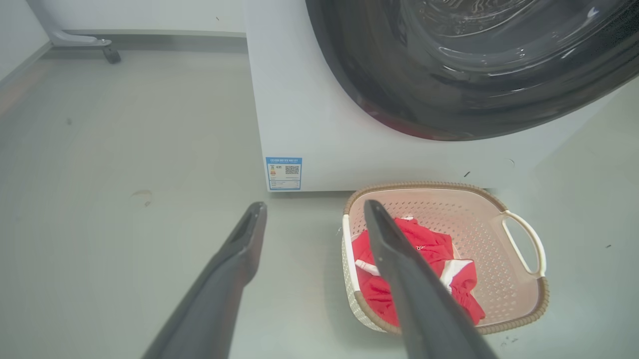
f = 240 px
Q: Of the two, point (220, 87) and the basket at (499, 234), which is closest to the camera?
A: basket at (499, 234)
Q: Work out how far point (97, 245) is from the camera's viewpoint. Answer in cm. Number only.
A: 47.1
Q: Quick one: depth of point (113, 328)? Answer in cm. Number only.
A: 39.4
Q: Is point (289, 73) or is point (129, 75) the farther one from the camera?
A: point (129, 75)
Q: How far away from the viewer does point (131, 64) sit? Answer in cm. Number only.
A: 84.9
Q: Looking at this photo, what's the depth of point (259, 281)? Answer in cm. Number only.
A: 45.9
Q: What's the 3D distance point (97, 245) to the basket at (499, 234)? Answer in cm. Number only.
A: 76.5
